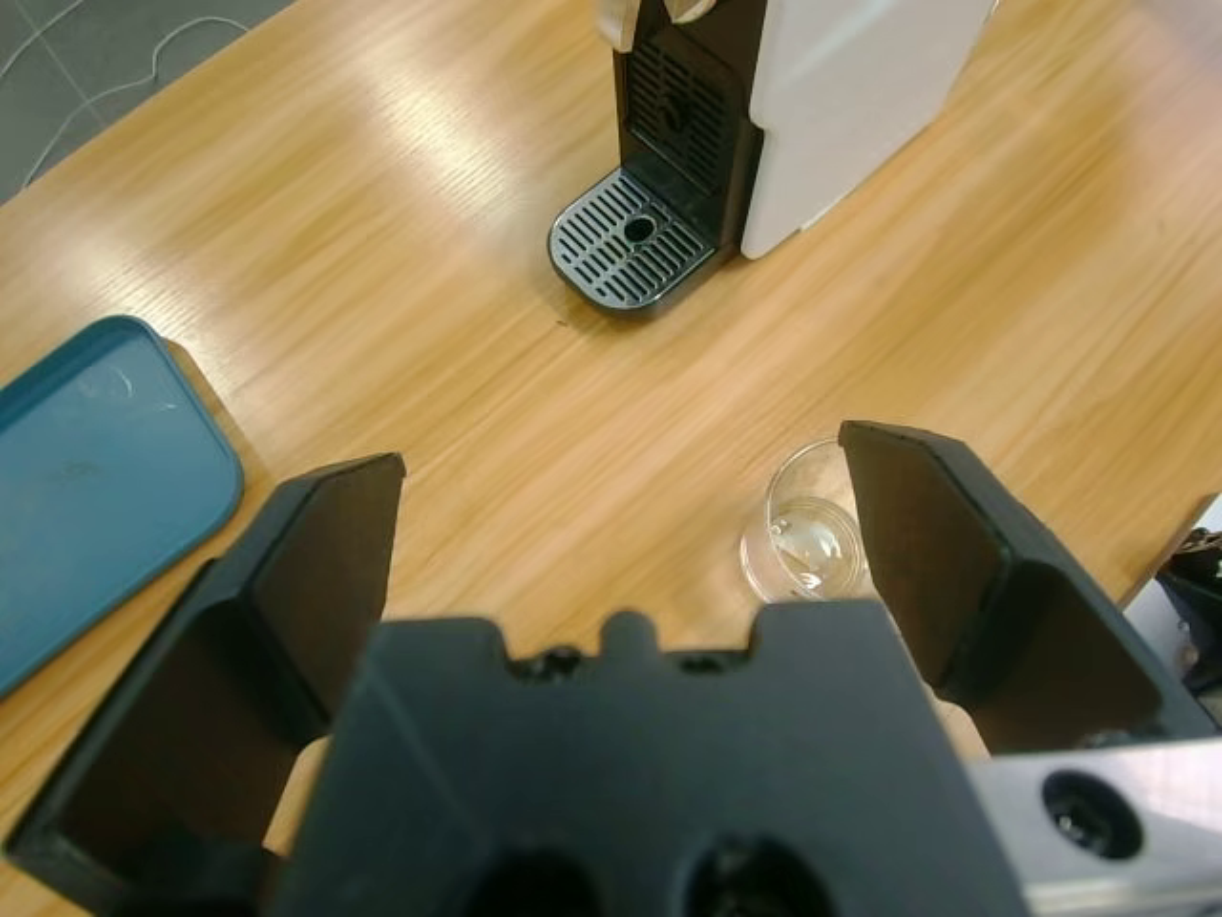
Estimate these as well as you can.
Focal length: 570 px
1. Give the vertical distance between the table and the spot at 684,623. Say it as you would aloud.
Zero millimetres
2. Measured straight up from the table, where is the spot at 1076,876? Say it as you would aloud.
Two hundred sixty millimetres
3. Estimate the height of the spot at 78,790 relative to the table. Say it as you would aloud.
Two hundred fifty-three millimetres
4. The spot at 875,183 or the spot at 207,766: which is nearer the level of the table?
The spot at 875,183
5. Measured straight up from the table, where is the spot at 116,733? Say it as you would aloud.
Two hundred forty-nine millimetres
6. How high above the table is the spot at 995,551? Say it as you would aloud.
Two hundred thirty-two millimetres
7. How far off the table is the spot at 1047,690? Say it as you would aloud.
Two hundred twenty-nine millimetres
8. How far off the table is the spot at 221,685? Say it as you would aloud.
Two hundred thirty-five millimetres
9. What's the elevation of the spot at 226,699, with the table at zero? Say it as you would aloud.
Two hundred thirty-four millimetres
